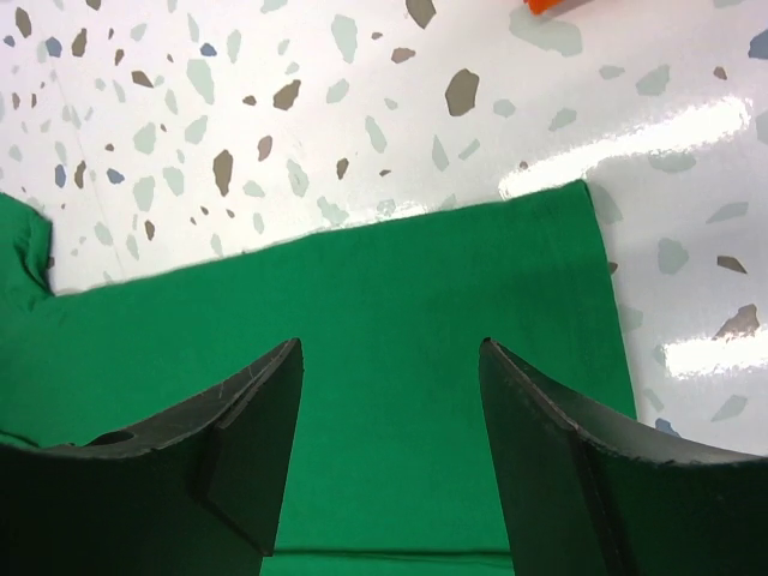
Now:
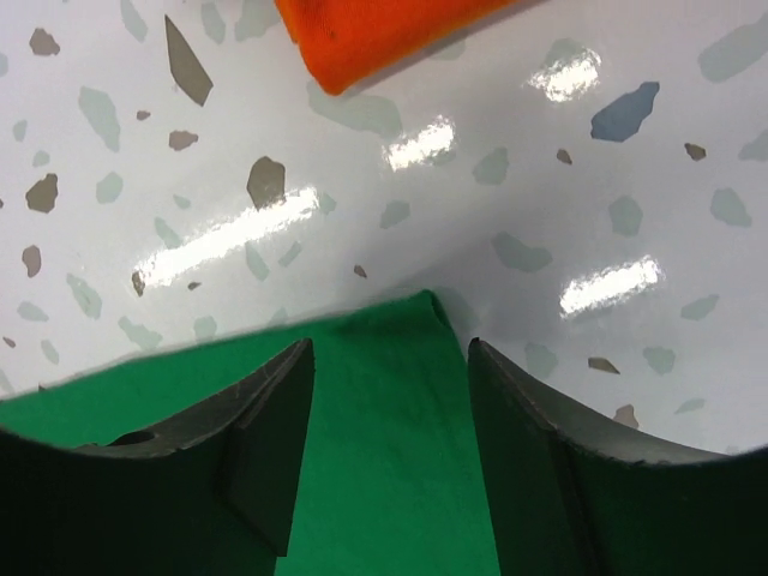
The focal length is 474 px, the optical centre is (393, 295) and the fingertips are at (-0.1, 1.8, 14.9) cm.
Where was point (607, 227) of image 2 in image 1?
[752, 135]
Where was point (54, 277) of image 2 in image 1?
[278, 162]
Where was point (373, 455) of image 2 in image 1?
[507, 329]
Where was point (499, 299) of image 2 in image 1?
[642, 195]
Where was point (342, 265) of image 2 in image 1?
[511, 160]
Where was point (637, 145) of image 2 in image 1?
out of view
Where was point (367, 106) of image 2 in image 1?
[556, 30]
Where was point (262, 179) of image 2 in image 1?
[459, 87]
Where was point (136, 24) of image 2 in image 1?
out of view
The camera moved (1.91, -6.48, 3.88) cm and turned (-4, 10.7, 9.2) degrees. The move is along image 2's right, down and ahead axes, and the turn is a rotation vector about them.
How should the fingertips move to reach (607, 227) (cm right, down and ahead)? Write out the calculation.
Same point in image 1: (752, 135)
Lens distortion: small
Without the rotation = (752, 135) rotated by (4, -10.7, -9.2) degrees = (608, 72)
Disparity in y = 72 - 227 = -155 px
Pixels from centre = 72 - 295 = -223 px
Depth = (focal length · move down - pixels from centre · move ahead) / disparity = (474 · (-6.48) - (-223) · 3.88) / (-155) = (-3071.52 - (-865.24)) / (-155) = -2206.28 / (-155) = 14.2 cm
Right of the camera = (x - centre x) · depth / focal length = (607 - 393) · 14.2 / 474 = 6.4 cm
Down from the camera = (y - centre y) · depth / focal length = (227 - 295) · 14.2 / 474 = -2.0 cm
From the fingertips = (right, down, depth) - fingertips = (6.4, -2.0, 14.2) - (-0.1, 1.8, 14.9) = (6.5, -3.8, -0.7) cm
Is that point where the fingertips would close? no
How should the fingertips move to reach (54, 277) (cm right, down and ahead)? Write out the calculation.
Same point in image 1: (278, 162)
Lens distortion: small
Without the rotation = (278, 162) rotated by (4, -10.7, -9.2) degrees = (150, 144)
Disparity in y = 144 - 277 = -133 px
Pixels from centre = 144 - 295 = -151 px
Depth = (focal length · move down - pixels from centre · move ahead) / disparity = (474 · (-6.48) - (-151) · 3.88) / (-133) = (-3071.52 - (-585.88)) / (-133) = -2485.64 / (-133) = 18.7 cm
Right of the camera ≈ -13.6 cm
Down from the camera ≈ -0.7 cm
From the fingertips = (right, down, depth) - fingertips = (-13.6, -0.7, 18.7) - (-0.1, 1.8, 14.9) = (-13.5, -2.5, 3.8) cm
Is that point where the fingertips would close? no
